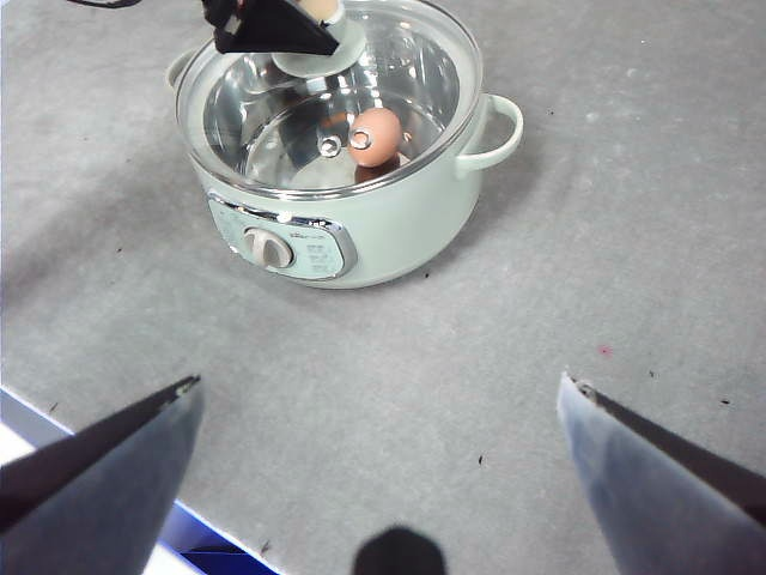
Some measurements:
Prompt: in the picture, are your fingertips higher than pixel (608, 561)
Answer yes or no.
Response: Yes.

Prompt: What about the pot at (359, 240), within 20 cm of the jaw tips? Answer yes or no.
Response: No

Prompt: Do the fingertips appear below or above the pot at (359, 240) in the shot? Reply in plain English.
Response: In the shot, the fingertips are below the pot at (359, 240).

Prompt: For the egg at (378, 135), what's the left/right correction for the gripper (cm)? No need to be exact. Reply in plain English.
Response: Seen from the wrist camera, the egg at (378, 135) is offset from the fingertips by 1 cm to the left.

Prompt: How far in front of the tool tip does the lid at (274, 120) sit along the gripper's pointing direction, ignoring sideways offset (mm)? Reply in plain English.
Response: The approach depth from the fingertips to the lid at (274, 120) is about 397 mm.

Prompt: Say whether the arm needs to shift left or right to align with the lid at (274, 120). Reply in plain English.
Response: To center on the lid at (274, 120), the arm must translate left.

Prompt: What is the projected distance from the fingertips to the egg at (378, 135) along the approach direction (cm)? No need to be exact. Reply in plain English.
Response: Moving straight along its axis, the tool tip reaches the level of the egg at (378, 135) after 33 cm.

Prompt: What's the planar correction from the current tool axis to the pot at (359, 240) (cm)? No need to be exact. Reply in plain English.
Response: To center the pot at (359, 240) on the tool axis, the gripper moves 2 cm to the left and 4 cm down.

